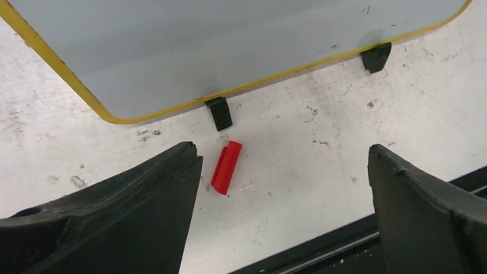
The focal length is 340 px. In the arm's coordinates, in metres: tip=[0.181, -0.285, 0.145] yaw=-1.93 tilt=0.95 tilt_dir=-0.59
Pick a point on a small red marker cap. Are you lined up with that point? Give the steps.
Small red marker cap: pixel (226, 167)
Going straight down, the gripper lands at: (238, 136)
Offset right in the image ~ -0.011 m
Offset up in the image ~ -0.023 m
Image right, in the arm's axes = (cos(yaw), sin(yaw)) = (cos(-1.93), sin(-1.93)) = (-0.352, -0.936)
Image up, in the arm's axes = (-sin(yaw), cos(yaw)) = (0.936, -0.352)
Move = offset right * image right + offset up * image up = -0.011 * (-0.352, -0.936) + (-0.023) * (0.936, -0.352) = (-0.018, 0.018) m
Goal = tip + move = (0.181, -0.285) + (-0.018, 0.018) = (0.163, -0.267) m
Distance to move = sqrt((-0.018)**2 + 0.018**2) = 0.025 m
Lined up (within 0.02 m)? 0.025 >= 0.02, so no
